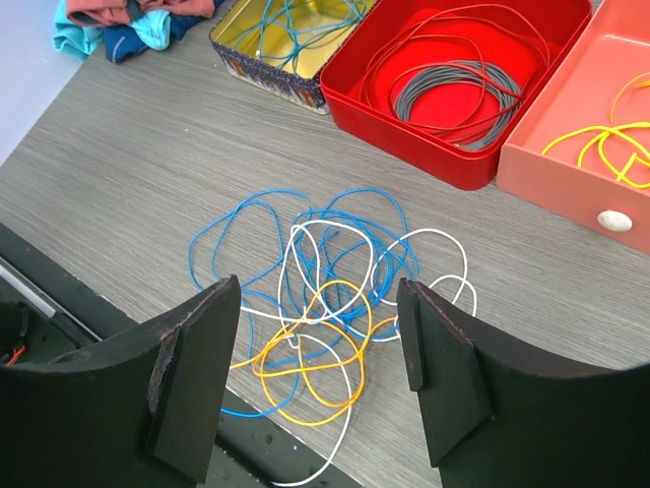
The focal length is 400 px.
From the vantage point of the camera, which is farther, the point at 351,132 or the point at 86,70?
the point at 86,70

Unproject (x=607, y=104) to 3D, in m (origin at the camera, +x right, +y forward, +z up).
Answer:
(0.252, 0.353, 0.125)

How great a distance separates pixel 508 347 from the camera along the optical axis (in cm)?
8.4

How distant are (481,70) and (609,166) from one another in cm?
15.1

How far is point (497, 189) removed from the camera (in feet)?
1.164

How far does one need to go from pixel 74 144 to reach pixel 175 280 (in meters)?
0.285

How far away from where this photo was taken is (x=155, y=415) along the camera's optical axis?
79mm

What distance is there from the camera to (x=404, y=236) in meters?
0.359

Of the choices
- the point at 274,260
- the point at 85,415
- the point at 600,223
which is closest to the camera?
the point at 85,415

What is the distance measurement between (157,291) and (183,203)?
0.101 m

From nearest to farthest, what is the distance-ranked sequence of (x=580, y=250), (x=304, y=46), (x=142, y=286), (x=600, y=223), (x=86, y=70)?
1. (x=600, y=223)
2. (x=580, y=250)
3. (x=142, y=286)
4. (x=304, y=46)
5. (x=86, y=70)

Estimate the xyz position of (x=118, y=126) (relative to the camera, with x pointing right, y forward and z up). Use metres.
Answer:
(-0.279, 0.528, 0.157)

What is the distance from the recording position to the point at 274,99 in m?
0.468

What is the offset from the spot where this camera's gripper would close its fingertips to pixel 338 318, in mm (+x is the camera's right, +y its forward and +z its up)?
(13, 198, -47)

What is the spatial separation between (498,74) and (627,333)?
0.846 ft

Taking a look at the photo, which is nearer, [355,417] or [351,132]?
[355,417]

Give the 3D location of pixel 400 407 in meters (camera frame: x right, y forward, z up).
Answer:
(0.058, 0.311, -0.128)

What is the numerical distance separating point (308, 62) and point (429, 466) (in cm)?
43.0

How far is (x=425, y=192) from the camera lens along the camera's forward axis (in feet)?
1.222

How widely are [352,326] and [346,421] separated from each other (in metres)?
0.075

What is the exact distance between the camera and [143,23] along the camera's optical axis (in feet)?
1.763

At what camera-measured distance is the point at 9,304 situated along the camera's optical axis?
419 mm

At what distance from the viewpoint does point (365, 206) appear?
0.384 meters

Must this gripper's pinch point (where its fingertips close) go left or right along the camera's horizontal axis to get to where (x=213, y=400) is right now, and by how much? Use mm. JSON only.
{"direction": "left", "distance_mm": 31}

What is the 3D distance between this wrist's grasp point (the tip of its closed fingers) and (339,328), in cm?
20.2

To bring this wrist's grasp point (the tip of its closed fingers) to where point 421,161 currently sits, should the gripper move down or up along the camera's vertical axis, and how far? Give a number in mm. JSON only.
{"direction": "up", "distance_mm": 94}

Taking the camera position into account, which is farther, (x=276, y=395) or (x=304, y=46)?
(x=304, y=46)
